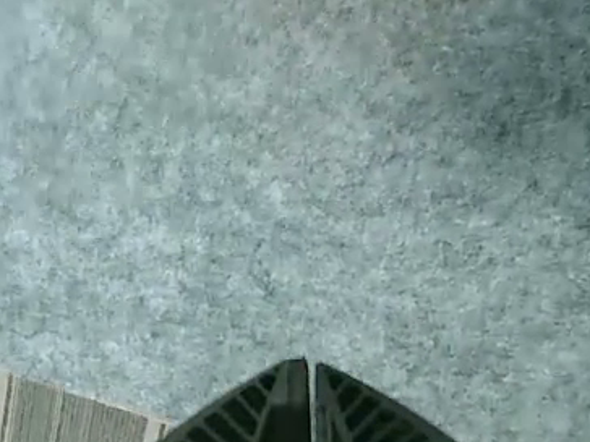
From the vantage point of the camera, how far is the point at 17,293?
0.233 meters

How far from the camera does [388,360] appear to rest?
215mm

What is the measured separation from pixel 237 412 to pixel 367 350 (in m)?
0.103

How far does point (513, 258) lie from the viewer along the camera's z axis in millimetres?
198

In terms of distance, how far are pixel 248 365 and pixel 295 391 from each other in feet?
0.342

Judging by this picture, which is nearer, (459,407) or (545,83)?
(545,83)

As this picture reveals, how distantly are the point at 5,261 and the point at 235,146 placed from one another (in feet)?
0.272

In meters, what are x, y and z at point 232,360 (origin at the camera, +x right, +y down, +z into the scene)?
(-0.019, 0.043, 0.226)

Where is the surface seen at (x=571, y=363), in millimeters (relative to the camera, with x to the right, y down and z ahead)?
(79, 41, 204)

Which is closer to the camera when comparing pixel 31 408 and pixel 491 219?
pixel 491 219

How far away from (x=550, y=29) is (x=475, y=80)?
21mm

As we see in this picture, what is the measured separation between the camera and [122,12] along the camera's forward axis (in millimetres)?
201

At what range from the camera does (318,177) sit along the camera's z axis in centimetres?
20.3

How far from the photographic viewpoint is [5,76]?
0.213 m

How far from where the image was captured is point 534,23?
7.11 inches

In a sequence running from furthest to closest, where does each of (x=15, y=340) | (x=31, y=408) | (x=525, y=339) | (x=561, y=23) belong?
(x=31, y=408)
(x=15, y=340)
(x=525, y=339)
(x=561, y=23)

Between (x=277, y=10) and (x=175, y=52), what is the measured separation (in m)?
0.030

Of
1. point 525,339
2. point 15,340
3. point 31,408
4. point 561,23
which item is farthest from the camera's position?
point 31,408

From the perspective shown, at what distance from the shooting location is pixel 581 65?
0.594 ft

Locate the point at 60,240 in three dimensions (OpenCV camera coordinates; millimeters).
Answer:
(-70, 6, 225)

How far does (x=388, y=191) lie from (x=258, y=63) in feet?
0.159

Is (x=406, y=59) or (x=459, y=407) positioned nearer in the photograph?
(x=406, y=59)

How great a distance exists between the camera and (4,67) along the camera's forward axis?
212 millimetres
